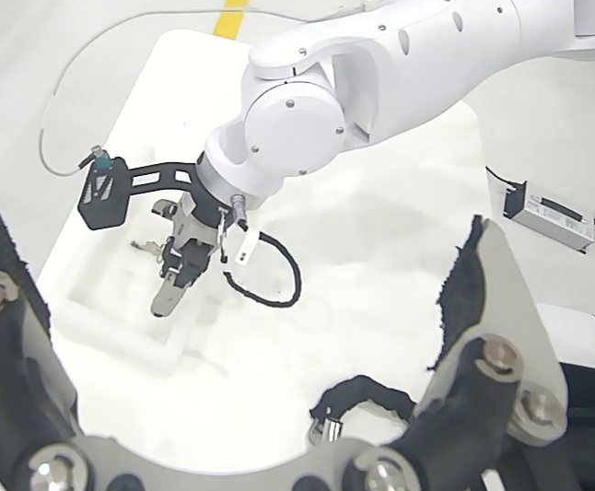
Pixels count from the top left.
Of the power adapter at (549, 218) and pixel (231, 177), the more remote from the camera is the power adapter at (549, 218).
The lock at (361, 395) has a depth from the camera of 0.52 m.
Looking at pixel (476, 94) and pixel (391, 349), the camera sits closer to pixel (391, 349).
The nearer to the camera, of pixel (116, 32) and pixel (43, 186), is pixel (43, 186).
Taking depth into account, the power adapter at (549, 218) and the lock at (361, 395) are 1.29 m apart.
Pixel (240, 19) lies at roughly 1.78 m from the camera.
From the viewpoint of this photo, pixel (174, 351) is 0.48 m away.
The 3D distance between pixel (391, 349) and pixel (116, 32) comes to 1.62 m.
